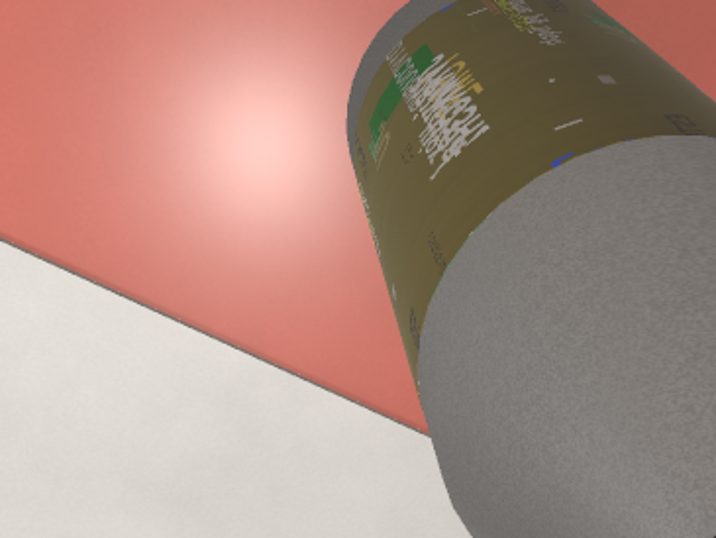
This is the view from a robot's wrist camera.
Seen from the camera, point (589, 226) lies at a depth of 11 cm.
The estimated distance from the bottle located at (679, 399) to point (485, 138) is 5 cm.
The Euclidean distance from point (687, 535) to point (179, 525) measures 17 cm.
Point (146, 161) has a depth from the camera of 21 cm.
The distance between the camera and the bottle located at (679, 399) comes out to 10 cm.
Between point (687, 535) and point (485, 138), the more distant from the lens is point (485, 138).
